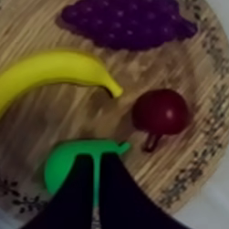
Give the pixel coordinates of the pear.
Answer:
(61, 170)

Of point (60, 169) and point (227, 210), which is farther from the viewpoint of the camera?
point (227, 210)

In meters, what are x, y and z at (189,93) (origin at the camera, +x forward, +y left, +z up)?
(0.407, -0.088, 0.024)

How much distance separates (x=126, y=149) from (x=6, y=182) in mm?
140

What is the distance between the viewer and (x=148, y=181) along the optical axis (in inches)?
15.62

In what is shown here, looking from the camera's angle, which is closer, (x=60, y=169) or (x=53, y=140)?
(x=60, y=169)

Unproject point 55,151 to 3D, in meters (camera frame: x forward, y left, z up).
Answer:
(0.345, 0.058, -0.037)

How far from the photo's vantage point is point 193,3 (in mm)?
404

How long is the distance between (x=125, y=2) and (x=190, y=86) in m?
0.12

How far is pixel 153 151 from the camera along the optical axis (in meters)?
0.40

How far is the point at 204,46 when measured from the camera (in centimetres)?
40.7

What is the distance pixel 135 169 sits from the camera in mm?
399

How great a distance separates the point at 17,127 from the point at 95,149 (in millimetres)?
96

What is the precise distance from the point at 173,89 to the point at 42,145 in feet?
0.54

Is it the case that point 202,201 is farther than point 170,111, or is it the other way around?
point 202,201

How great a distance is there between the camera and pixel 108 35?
366 mm

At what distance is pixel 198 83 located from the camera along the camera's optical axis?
1.335 feet

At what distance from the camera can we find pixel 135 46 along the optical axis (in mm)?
378
